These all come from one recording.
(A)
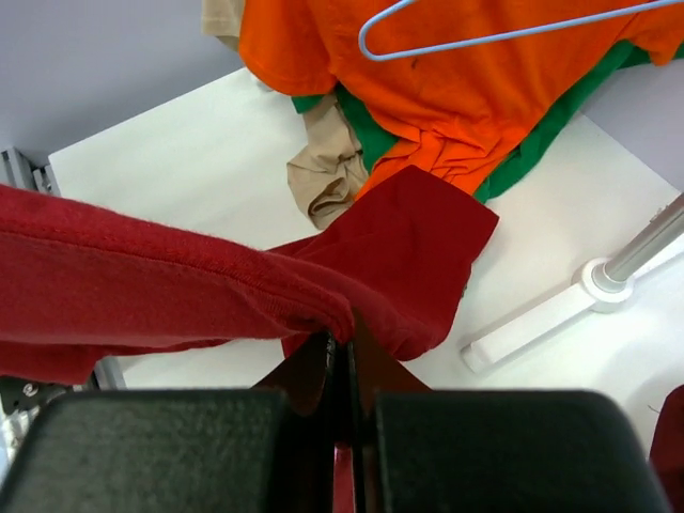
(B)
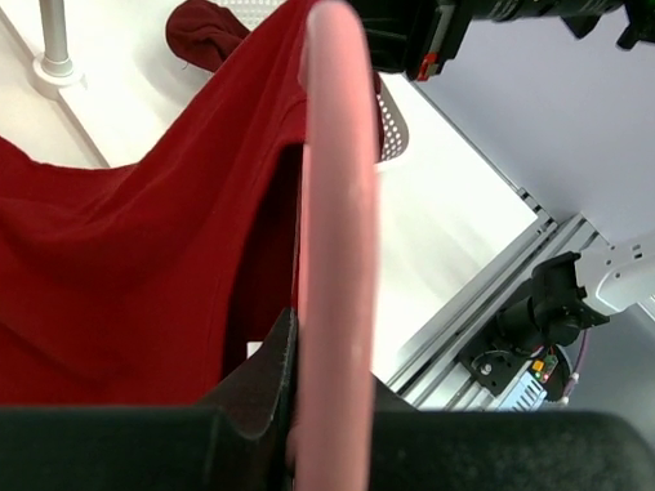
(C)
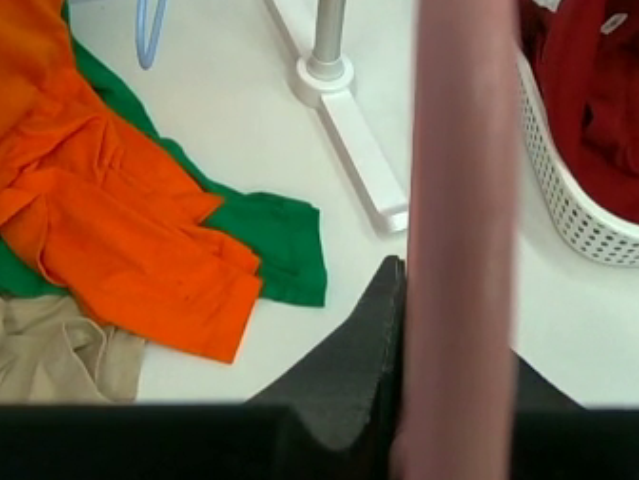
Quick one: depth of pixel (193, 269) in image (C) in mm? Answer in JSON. {"value_mm": 578}
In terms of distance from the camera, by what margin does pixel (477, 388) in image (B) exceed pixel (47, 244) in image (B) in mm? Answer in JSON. {"value_mm": 221}
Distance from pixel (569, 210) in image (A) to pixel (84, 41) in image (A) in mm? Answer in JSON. {"value_mm": 688}
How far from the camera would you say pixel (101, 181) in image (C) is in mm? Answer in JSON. {"value_mm": 598}
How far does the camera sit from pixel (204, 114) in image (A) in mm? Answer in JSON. {"value_mm": 641}
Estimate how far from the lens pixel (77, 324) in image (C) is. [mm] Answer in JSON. {"value_mm": 547}
